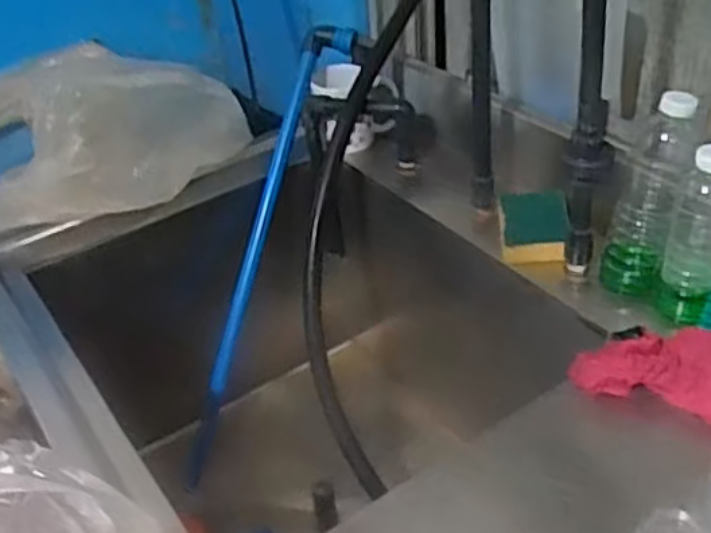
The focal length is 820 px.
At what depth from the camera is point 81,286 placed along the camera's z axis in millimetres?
1044

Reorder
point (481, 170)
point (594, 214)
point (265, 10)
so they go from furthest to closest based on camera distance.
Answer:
1. point (265, 10)
2. point (481, 170)
3. point (594, 214)

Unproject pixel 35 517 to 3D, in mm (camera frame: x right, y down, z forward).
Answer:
(-176, 139, 456)

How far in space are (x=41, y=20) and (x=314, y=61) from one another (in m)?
0.472

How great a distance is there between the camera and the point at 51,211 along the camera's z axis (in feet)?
3.390

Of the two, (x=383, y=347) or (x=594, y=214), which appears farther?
(x=383, y=347)

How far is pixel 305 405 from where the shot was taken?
1182mm

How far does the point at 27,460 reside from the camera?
47.3 centimetres

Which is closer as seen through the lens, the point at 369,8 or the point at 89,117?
the point at 89,117

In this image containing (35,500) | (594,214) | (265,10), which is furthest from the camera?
(265,10)

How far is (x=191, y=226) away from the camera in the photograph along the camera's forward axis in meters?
1.119

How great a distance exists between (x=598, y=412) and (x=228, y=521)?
0.627 metres

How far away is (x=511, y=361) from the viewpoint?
115.2 centimetres

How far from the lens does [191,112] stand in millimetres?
1082

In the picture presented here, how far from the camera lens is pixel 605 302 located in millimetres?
865

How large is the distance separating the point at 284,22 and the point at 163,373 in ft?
1.845

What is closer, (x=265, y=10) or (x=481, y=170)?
(x=481, y=170)

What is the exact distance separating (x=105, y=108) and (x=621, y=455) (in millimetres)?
724

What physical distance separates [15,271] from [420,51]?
0.693 meters

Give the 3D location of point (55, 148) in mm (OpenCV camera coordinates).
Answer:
(-366, -144, 1010)

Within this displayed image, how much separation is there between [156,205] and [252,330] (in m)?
0.213

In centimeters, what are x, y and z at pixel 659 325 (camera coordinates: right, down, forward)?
(31.2, 6.0, 83.6)

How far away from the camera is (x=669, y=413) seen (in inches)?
27.16
